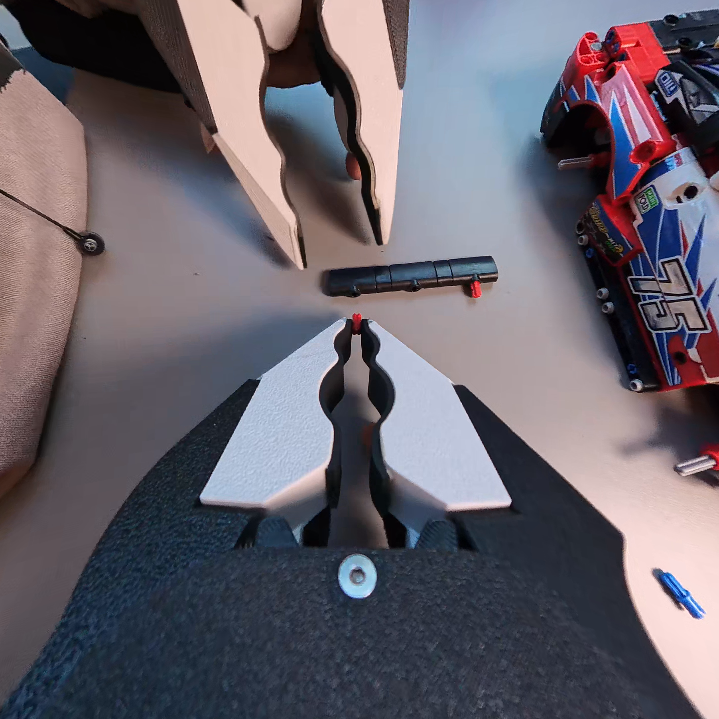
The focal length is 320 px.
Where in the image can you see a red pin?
(356,323)

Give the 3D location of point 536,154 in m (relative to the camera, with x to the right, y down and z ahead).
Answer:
(0.109, -0.127, 0.194)

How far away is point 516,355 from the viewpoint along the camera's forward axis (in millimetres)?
162

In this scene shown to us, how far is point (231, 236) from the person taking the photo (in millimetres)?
186

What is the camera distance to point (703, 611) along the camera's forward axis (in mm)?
128

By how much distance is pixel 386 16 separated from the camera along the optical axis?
0.122 metres

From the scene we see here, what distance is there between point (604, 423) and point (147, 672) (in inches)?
7.10

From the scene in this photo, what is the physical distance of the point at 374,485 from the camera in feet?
0.283

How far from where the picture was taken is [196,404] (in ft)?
0.529

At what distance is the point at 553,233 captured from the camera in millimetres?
179

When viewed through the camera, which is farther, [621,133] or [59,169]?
[59,169]

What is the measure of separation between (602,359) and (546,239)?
0.234 ft

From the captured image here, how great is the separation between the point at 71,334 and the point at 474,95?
0.284 m

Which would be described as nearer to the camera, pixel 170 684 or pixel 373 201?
pixel 170 684

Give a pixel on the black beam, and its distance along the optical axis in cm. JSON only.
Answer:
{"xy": [412, 276], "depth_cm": 16.7}

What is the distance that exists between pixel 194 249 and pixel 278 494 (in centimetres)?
16.9

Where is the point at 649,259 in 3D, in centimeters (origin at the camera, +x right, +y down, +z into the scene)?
(13.3, -4.6, 14.6)

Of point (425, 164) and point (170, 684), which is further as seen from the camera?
point (425, 164)

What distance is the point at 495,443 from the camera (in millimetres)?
77
